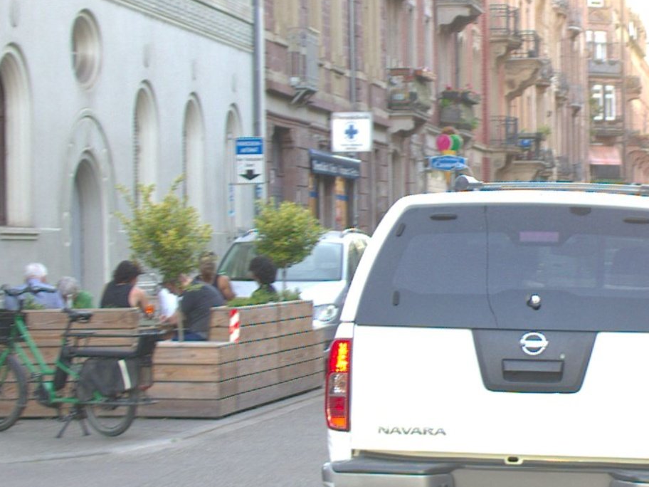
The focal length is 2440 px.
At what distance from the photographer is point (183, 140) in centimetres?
3554

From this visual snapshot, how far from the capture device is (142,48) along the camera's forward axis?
110ft

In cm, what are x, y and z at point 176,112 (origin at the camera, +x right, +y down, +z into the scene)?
(-213, -188, 3540)

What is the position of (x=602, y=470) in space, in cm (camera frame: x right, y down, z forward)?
(111, 90, 970)

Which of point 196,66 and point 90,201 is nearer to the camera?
point 90,201

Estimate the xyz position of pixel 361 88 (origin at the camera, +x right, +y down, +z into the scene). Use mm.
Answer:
(766, -3205, 50917)

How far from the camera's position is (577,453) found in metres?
9.66

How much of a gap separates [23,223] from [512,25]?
52.5m

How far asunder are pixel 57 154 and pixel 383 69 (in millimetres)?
23760

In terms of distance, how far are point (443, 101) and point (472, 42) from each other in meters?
11.3

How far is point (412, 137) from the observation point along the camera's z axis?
5769cm

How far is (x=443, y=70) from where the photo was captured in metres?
57.3

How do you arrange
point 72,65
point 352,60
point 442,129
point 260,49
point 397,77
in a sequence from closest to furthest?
point 72,65 → point 260,49 → point 352,60 → point 397,77 → point 442,129

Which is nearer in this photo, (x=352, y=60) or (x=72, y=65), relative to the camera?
(x=72, y=65)

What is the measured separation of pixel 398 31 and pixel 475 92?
11.4 metres

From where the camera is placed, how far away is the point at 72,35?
30062 mm

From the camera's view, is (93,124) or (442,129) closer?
(93,124)

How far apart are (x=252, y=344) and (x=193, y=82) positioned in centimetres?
1577

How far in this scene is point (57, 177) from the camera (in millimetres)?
29428

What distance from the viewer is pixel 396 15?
54847mm

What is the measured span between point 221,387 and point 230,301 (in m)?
2.22

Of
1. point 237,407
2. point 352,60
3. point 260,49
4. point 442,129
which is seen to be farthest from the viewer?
point 442,129

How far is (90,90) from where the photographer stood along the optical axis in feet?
101
